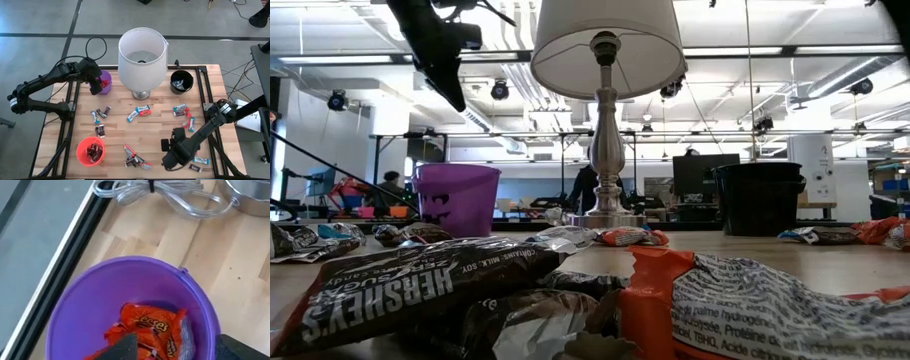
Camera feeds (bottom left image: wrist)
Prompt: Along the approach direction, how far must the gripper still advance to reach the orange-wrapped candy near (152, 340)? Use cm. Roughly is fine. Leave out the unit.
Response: 16

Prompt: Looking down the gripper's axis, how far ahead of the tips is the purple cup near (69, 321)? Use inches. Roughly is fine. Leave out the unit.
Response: 5

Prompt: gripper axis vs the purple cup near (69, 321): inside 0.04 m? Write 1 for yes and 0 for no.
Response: 0

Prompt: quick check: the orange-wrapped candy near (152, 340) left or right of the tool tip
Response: left

